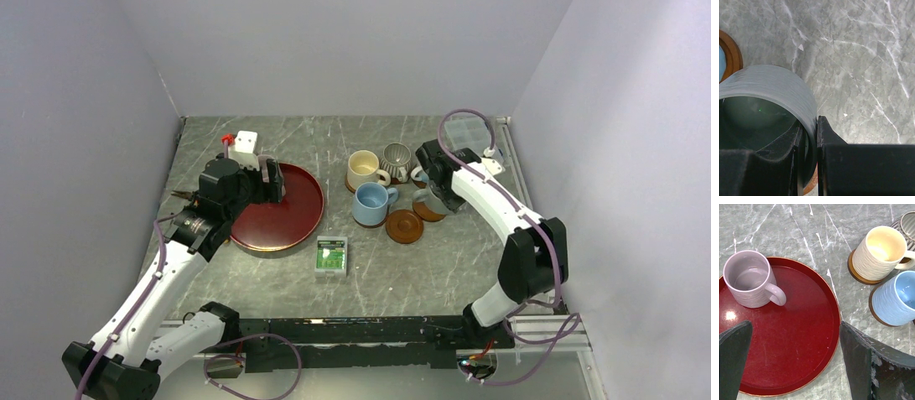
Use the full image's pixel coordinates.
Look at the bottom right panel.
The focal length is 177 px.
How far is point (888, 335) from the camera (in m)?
0.41
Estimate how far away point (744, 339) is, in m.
0.13
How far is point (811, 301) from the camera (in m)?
0.42
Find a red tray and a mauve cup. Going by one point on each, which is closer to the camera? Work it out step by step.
Red tray: pixel (801, 367), depth ≈ 37.0 cm
Mauve cup: pixel (750, 279), depth ≈ 42.2 cm
Compare the depths: 37.0 < 42.2
Closer: red tray
